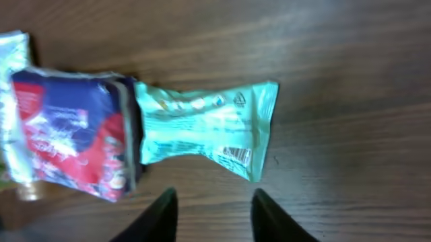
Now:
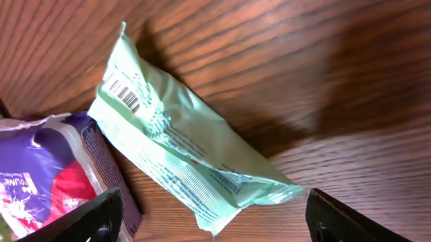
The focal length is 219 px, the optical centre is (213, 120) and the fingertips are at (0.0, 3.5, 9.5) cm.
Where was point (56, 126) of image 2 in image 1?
[113, 82]
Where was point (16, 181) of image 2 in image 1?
[70, 116]
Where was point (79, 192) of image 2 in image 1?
[118, 134]
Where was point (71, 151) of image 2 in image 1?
[119, 104]
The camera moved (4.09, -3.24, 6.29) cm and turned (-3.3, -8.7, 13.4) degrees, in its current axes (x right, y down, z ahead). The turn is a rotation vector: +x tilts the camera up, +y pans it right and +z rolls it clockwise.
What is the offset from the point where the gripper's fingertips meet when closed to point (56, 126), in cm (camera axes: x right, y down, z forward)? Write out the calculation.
In image 1: (113, 82)
Lens distortion: small
Corrected for the turn = (113, 82) rotated by (3.3, 8.7, -13.4) degrees = (143, 91)
Disparity in x = 143 − 56 = 87 px
Pixels from centre = 143 − 213 = -70 px
Depth = (focal length × move right − pixels from centre × move ahead) ÷ disparity = (219 × 4.09 − (-70) × 6.29) ÷ 87 = (895.71 − (-440.3)) ÷ 87 = 1336.01 ÷ 87 = 15.4 cm
Right of the camera ≈ -11.2 cm
Down from the camera ≈ 0.5 cm
Offset = (right, down, depth) − fingertips = (-11.2, 0.5, 15.4) − (0.0, 3.5, 9.5) = (-11.2, -3.0, 5.9) cm
Would closing now pinch that exact spot? no
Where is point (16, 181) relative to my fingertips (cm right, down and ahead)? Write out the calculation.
In image 1: (70, 116)
Lens distortion: small
Corrected for the turn = (70, 116) rotated by (3.3, 8.7, -13.4) degrees = (115, 131)
Disparity in x = 115 − 16 = 99 px
Pixels from centre = 115 − 213 = -98 px
Depth = (focal length × move right − pixels from centre × move ahead) ÷ disparity = (219 × 4.09 − (-98) × 6.29) ÷ 99 = (895.71 − (-616.42)) ÷ 99 = 1512.13 ÷ 99 = 15.3 cm
Right of the camera ≈ -13.9 cm
Down from the camera ≈ 4.4 cm
Offset = (right, down, depth) − fingertips = (-13.9, 4.4, 15.3) − (0.0, 3.5, 9.5) = (-13.9, 0.9, 5.8) cm
Would closing now pinch that exact spot? no
